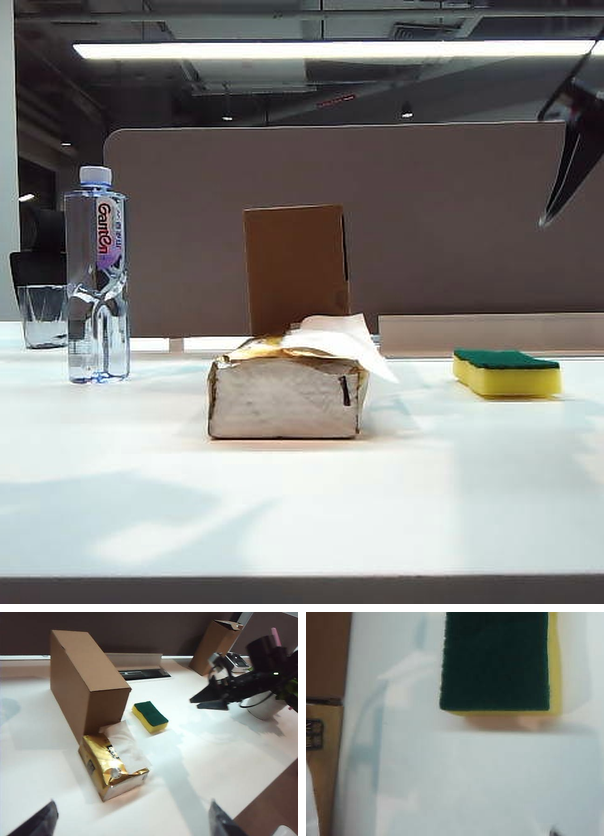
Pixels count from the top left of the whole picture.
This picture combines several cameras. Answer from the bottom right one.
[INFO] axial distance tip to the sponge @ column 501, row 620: 14.5 cm
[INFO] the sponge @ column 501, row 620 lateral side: right
